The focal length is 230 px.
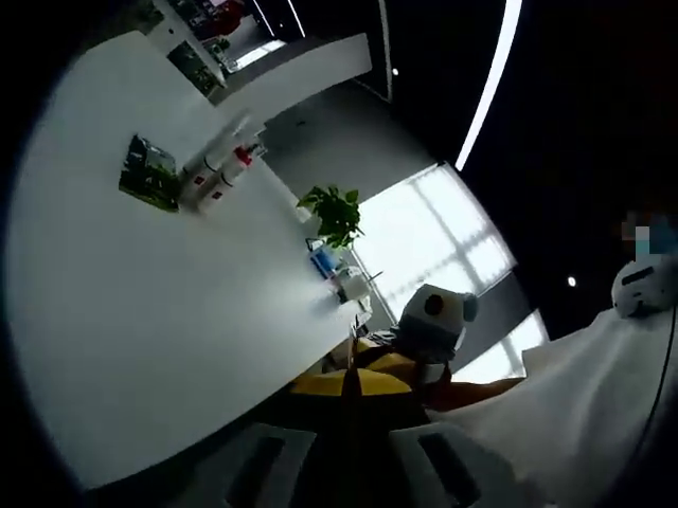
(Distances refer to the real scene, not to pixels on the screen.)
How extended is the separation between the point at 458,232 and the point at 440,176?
79.6 cm

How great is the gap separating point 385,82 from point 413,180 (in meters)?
1.673

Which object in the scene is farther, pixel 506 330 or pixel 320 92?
pixel 320 92

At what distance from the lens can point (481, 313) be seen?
2.312 m

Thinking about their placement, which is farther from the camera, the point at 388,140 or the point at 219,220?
the point at 388,140

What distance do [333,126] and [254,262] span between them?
3.103 m

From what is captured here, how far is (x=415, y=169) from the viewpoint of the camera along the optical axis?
2.625 meters

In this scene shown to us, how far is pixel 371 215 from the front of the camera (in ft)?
8.737

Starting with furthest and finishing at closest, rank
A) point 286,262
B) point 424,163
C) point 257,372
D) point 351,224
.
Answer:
point 424,163
point 351,224
point 286,262
point 257,372

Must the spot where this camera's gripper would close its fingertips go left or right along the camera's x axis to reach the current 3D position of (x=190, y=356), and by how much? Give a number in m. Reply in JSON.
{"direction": "left", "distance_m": 0.159}

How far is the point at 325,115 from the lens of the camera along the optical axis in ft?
9.238

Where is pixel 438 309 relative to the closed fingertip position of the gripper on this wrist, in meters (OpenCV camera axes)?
(0.103, -0.003, 0.113)

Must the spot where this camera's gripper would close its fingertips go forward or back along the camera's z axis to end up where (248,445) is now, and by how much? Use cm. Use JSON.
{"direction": "back", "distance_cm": 7.8}

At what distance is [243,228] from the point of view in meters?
0.477

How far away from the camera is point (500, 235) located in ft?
7.882

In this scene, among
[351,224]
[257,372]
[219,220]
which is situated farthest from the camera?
[351,224]

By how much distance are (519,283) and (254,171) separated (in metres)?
3.040

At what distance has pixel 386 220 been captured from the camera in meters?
2.629

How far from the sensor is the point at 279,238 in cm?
71.1

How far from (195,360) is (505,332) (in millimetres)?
3040

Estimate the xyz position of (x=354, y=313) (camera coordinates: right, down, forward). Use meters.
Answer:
(0.029, 0.260, 1.246)

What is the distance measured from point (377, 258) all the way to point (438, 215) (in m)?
0.934

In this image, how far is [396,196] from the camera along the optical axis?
8.695 ft

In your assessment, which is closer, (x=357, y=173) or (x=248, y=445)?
(x=248, y=445)

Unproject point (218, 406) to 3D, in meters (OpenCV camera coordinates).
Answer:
(-0.132, 0.141, 0.166)

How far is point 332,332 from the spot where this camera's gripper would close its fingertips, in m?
0.578

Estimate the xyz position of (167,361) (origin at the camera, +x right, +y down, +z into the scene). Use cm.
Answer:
(-16.7, 8.6, 14.1)
